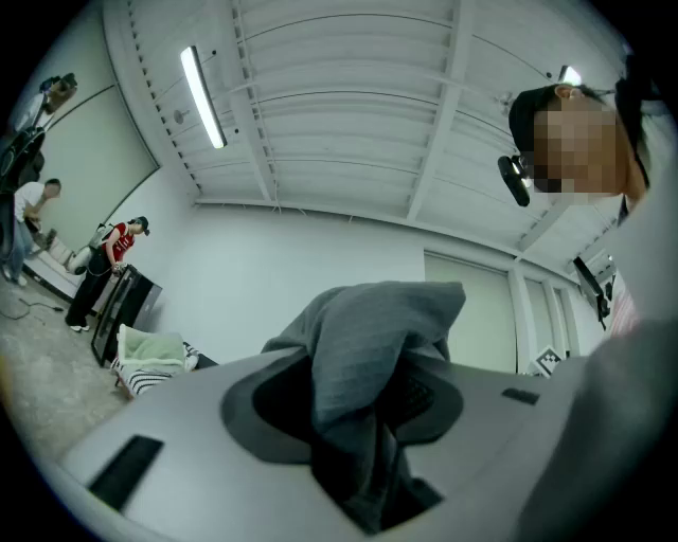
Where along the depth axis is the spot at <328, 211>, counting from the camera? Write numbers in words. One hundred eighty-seven centimetres.
Looking at this photo, what's the depth of the spot at <321, 247>? Write numbers in words. One hundred seventy-five centimetres.
Depth reading at the spot at <478, 186>? Write numbers in words. One hundred twenty-eight centimetres.
How far away from the viewer does the spot at <319, 136> sit? Write numbers in words. One hundred twenty-eight centimetres.
Please report the distance between the lens and the spot at <202, 270>. Write numbers in words. One hundred fifty-four centimetres.
Distance from the spot at <478, 186> to the spot at <319, 136>? Write numbers in words. One hundred seventy-four centimetres.
How far is it from the spot at <450, 198> over to the spot at <321, 247>? Write numbers in words. One hundred fifty-eight centimetres.
Next, the distance between the spot at <384, 265> and the spot at <202, 270>. Write numbers in words. Two hundred eight centimetres.
